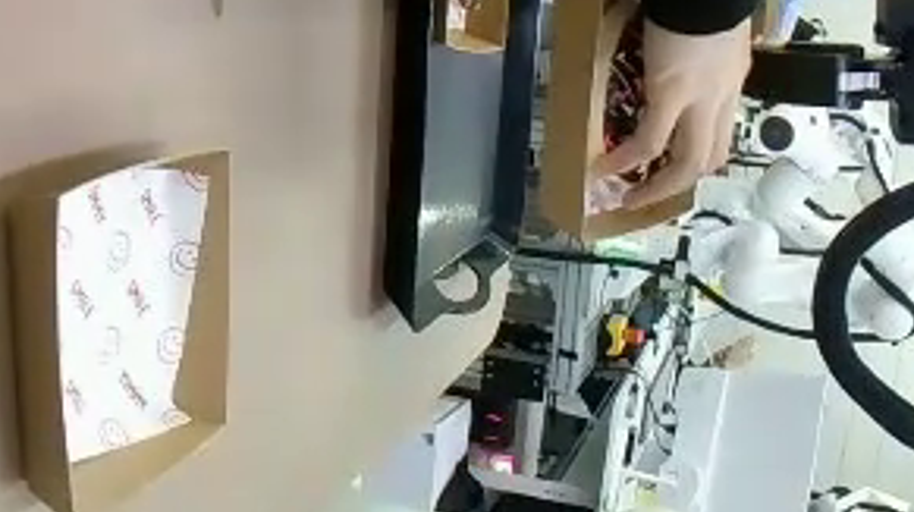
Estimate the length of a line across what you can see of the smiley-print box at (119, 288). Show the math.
Physical size ≈ 15.4 cm
Edge pixels: (119, 161), (119, 501)
Size in pixels = 501 − 161 = 340 px
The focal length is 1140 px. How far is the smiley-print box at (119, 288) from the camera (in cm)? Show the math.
Distance = focal length × physical size ÷ size in pixels = 1140 × 15.4 ÷ 340 = 51.6 cm
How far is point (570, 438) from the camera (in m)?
2.79
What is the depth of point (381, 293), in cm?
84.6
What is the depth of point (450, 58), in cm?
81.3
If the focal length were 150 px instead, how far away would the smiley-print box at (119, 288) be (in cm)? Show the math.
Distance = focal length × physical size ÷ size in pixels = 150 × 15.4 ÷ 340 = 6.8 cm
